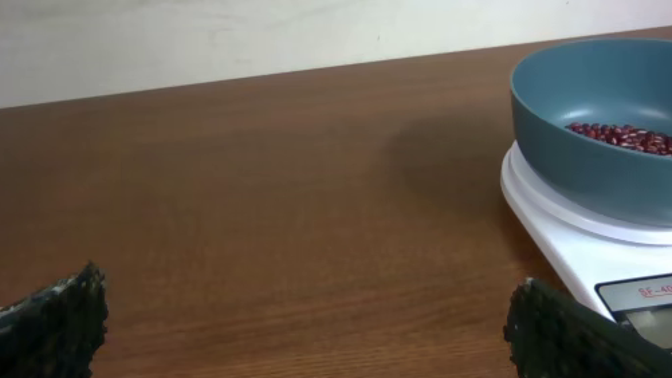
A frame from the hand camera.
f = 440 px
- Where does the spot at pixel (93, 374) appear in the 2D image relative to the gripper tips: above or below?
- below
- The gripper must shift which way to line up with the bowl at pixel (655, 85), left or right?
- right
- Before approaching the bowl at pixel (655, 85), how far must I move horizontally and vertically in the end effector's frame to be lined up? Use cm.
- 26.3 centimeters to the right, 3.2 centimeters down
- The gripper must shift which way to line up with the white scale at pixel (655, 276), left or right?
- right
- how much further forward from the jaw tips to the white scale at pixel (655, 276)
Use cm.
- 12.1 centimeters
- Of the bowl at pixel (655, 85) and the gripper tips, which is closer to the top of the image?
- the bowl at pixel (655, 85)
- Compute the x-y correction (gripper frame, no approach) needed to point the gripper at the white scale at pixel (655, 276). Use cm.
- 19.8 centimeters to the right, 10.6 centimeters down
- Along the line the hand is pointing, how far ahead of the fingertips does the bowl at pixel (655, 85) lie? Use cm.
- 24.9 centimeters
